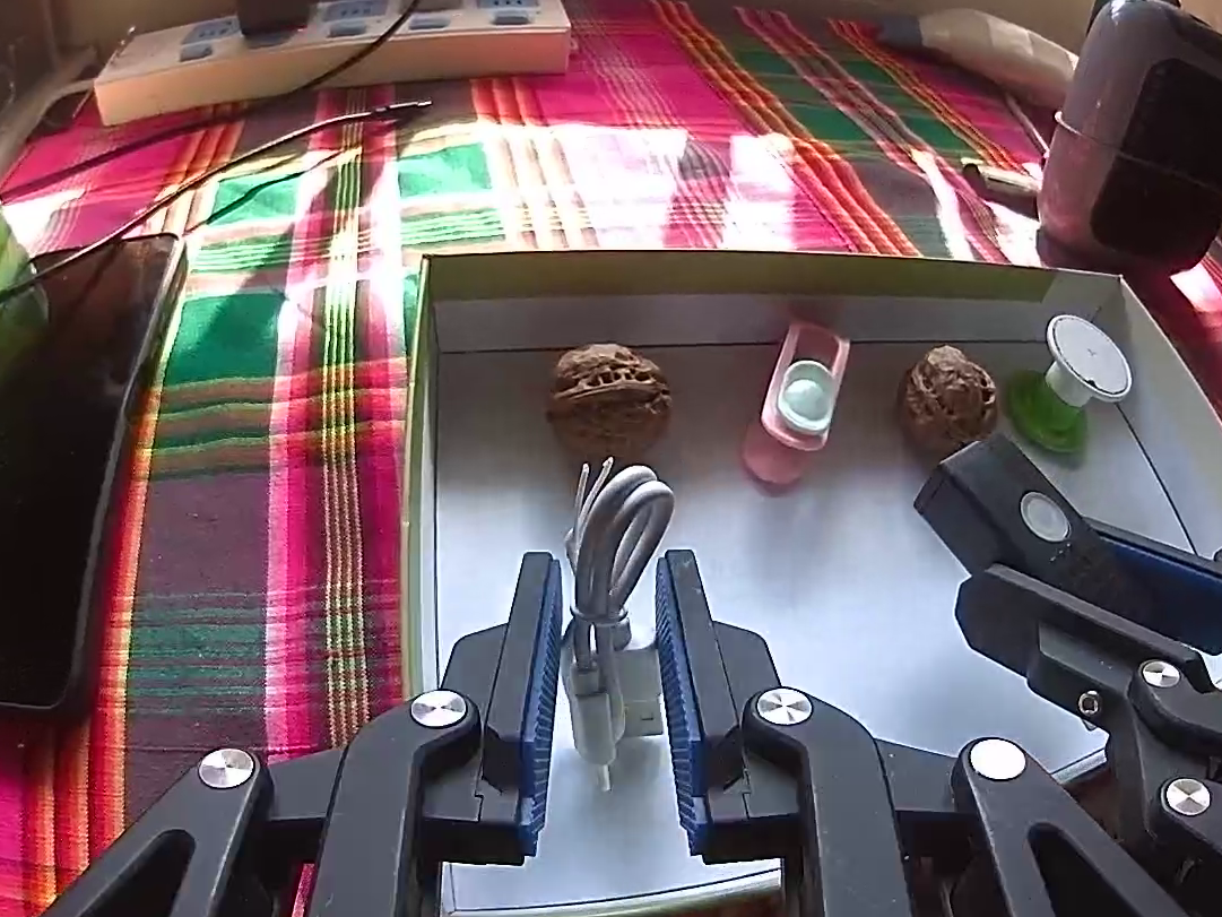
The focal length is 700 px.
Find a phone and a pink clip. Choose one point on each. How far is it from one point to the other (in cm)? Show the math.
Phone: at (50, 461), depth: about 14.3 cm
Pink clip: at (790, 425), depth: about 15.9 cm
Gap across the image: about 19.3 cm
Depth gap = 15.9 - 14.3 = 1.6 cm
Distance = sqrt(gap across the image^2 + depth gap^2) = sqrt(19.3^2 + 1.6^2) = 19.4 cm
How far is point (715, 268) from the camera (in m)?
0.180
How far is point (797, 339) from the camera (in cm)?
17.8
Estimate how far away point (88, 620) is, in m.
0.120
